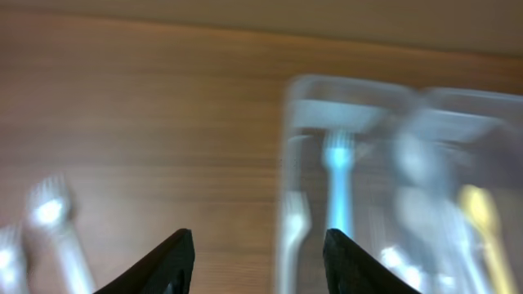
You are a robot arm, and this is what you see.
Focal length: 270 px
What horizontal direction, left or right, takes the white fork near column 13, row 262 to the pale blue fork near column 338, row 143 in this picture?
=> Right
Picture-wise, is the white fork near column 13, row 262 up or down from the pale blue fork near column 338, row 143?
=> Down
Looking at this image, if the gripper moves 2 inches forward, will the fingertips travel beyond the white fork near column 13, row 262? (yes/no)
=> No
